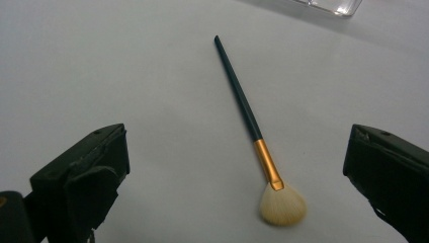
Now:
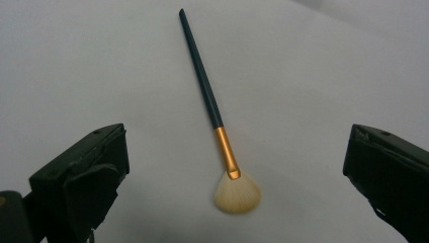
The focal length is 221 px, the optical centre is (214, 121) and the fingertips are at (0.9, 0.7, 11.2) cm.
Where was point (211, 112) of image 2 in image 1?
[250, 126]
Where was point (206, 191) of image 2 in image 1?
[250, 203]
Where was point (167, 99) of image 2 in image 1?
[206, 114]
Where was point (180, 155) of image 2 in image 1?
[221, 167]
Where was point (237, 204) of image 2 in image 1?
[283, 214]
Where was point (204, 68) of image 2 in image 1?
[240, 85]
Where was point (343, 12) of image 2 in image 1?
[367, 33]
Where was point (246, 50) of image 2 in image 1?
[278, 69]
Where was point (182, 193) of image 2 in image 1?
[225, 205]
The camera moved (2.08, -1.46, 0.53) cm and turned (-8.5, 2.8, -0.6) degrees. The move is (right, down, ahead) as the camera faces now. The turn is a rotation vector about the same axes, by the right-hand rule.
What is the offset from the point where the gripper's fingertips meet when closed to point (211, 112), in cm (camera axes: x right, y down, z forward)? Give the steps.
In image 1: (250, 126)
Lens distortion: small
Without the rotation = (250, 126) rotated by (8.5, -2.8, 0.6) degrees = (239, 93)
Disparity in x = 239 - 211 = 28 px
Pixels from centre = 239 - 214 = 25 px
Depth = (focal length × move right - pixels from centre × move ahead) / disparity = (221 × 2.08 - 25 × 0.53) / 28 = (459.68 - 13.25) / 28 = 446.43 / 28 = 15.9 cm
Right of the camera = (x - centre x) × depth / focal length = (211 - 214) × 15.9 / 221 = -0.2 cm
Down from the camera = (y - centre y) × depth / focal length = (112 - 121) × 15.9 / 221 = -0.6 cm
Offset = (right, down, depth) - fingertips = (-0.2, -0.6, 15.9) - (0.9, 0.7, 11.2) = (-1.1, -1.3, 4.7) cm
Between the fingers? no
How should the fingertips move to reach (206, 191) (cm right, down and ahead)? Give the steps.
In image 1: (250, 203)
Lens distortion: small
Without the rotation = (250, 203) rotated by (8.5, -2.8, 0.6) degrees = (237, 167)
Disparity in x = 237 - 206 = 31 px
Pixels from centre = 237 - 214 = 23 px
Depth = (focal length × move right - pixels from centre × move ahead) / disparity = (221 × 2.08 - 23 × 0.53) / 31 = (459.68 - 12.19) / 31 = 447.49 / 31 = 14.4 cm
Right of the camera = (x - centre x) × depth / focal length = (206 - 214) × 14.4 / 221 = -0.5 cm
Down from the camera = (y - centre y) × depth / focal length = (191 - 121) × 14.4 / 221 = 4.6 cm
Offset = (right, down, depth) - fingertips = (-0.5, 4.6, 14.4) - (0.9, 0.7, 11.2) = (-1.4, 3.9, 3.2) cm
Between the fingers? no
